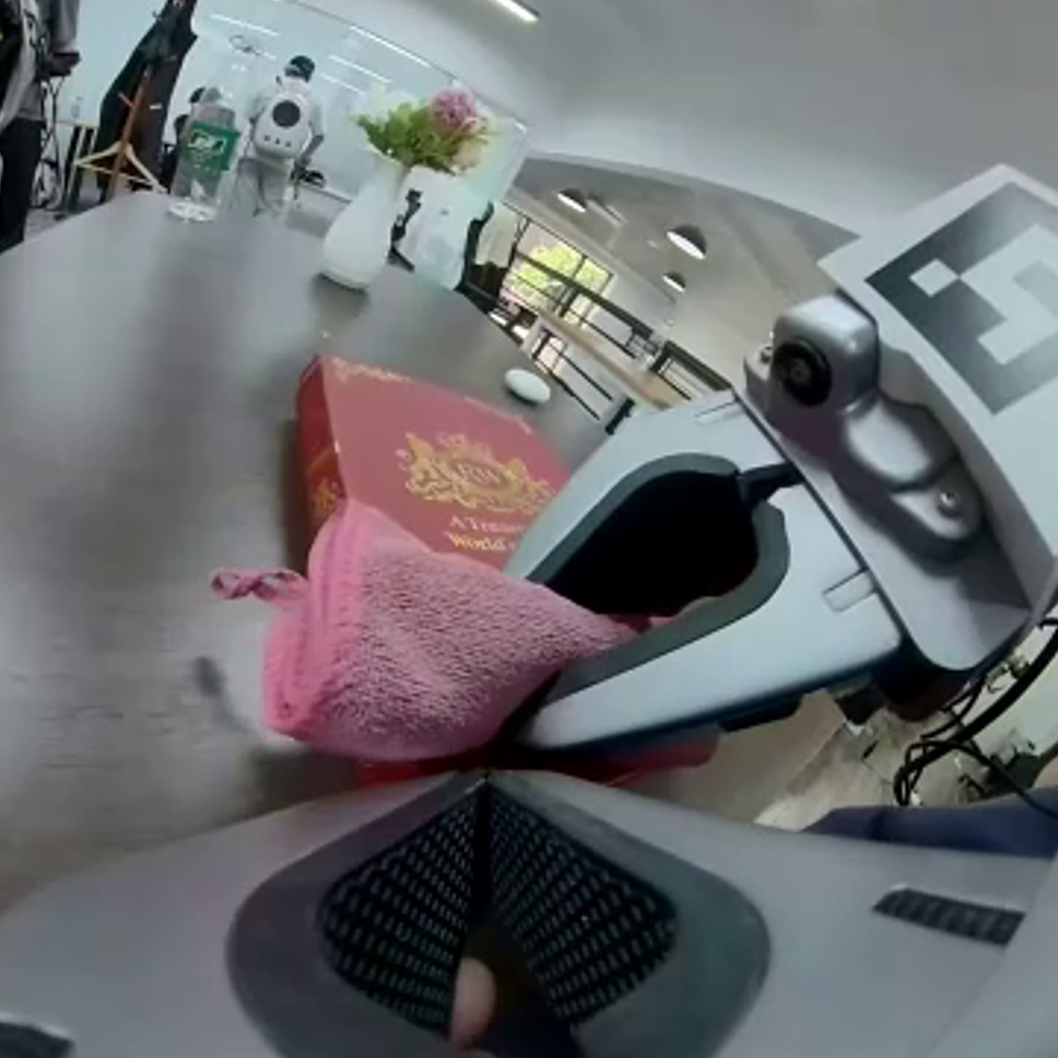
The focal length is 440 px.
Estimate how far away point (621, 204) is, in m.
4.020
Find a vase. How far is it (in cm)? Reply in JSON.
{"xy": [360, 236], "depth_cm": 56.7}
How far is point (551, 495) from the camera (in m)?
0.267
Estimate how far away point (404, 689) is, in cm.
10.0
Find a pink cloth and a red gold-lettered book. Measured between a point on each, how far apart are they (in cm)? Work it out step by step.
Pink cloth: pixel (404, 648), depth ≈ 10.3 cm
Red gold-lettered book: pixel (430, 456), depth ≈ 23.1 cm
Difference across the image ≈ 7.4 cm
Depth difference = 23.1 - 10.3 = 12.8 cm
Distance = √(difference across the image² + depth difference²) = √(7.4² + 12.8²) = 14.8 cm
